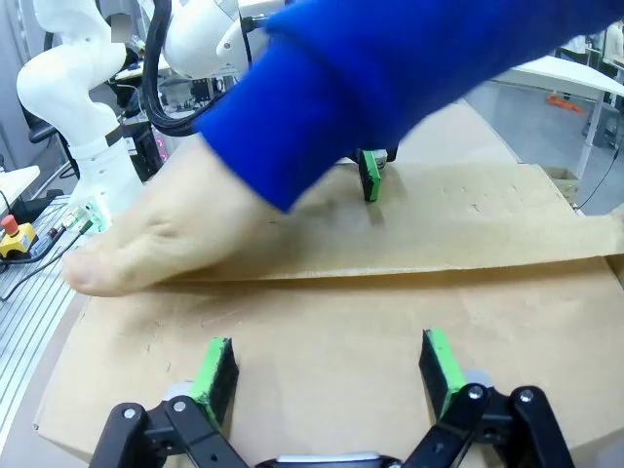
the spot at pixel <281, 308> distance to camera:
17 centimeters.
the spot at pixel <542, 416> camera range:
8 centimeters.
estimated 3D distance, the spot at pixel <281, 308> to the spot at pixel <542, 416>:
13 centimeters.
